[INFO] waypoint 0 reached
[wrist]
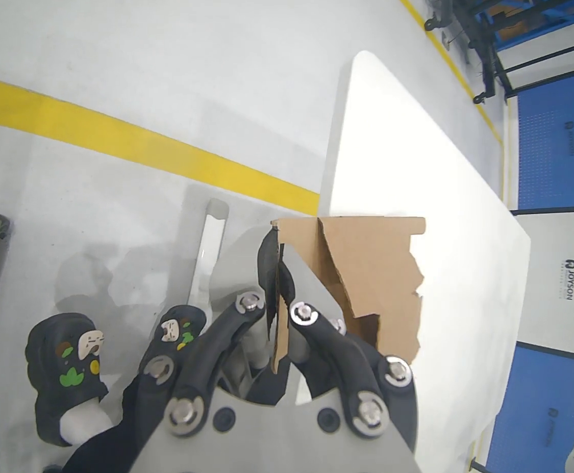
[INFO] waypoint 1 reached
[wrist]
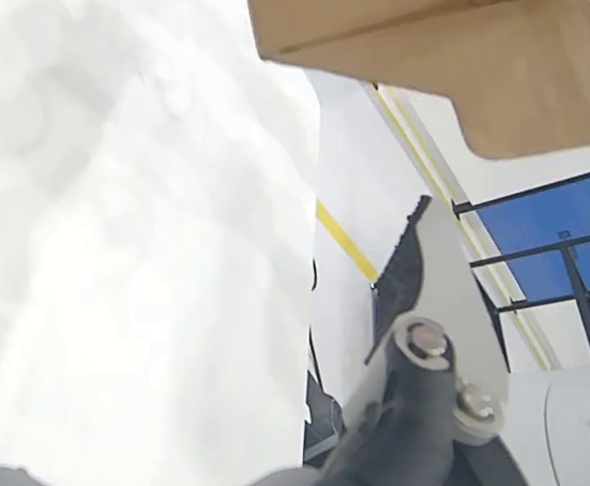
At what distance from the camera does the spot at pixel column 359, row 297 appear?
About 2331 millimetres.
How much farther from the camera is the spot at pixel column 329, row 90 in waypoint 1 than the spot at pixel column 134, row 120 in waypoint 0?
2138 millimetres.
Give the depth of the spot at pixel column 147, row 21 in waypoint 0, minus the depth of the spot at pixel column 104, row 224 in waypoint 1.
350 millimetres.
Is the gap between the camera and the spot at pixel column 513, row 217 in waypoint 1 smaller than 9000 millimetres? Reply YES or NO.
YES.
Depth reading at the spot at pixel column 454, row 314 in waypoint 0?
About 396 millimetres.
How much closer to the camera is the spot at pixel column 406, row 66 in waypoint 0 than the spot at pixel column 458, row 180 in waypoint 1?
2531 millimetres.
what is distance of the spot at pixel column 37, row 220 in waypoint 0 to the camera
About 519 millimetres.
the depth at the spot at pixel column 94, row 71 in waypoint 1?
About 337 millimetres.
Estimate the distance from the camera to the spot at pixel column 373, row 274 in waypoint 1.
About 2537 millimetres.
